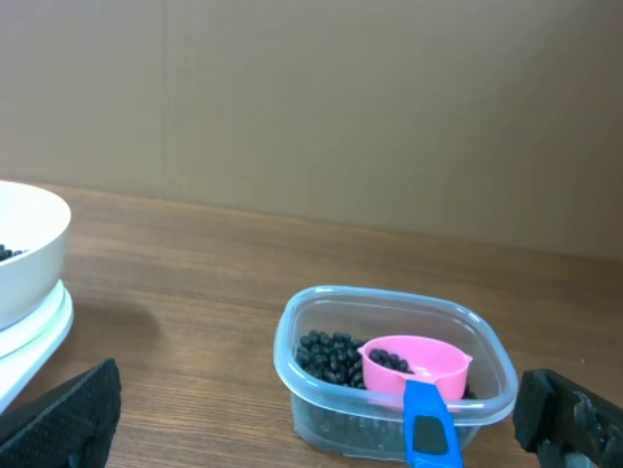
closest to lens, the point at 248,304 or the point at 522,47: the point at 248,304
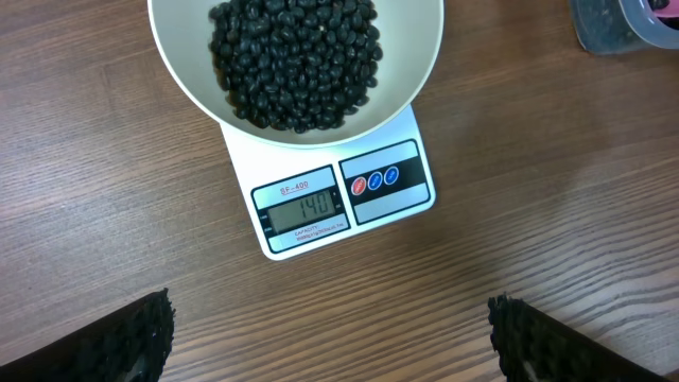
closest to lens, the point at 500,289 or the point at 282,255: the point at 282,255
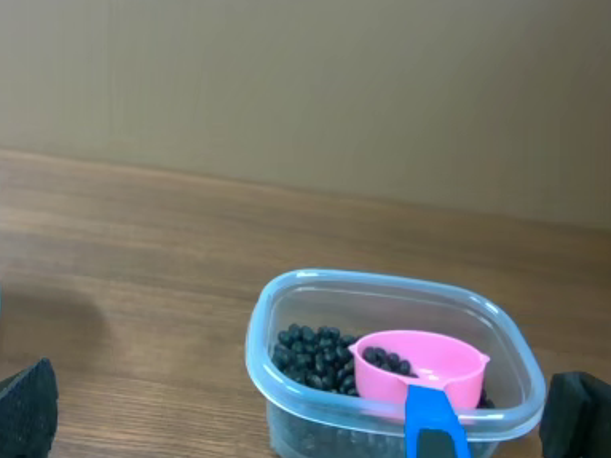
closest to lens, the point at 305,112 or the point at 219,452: the point at 219,452
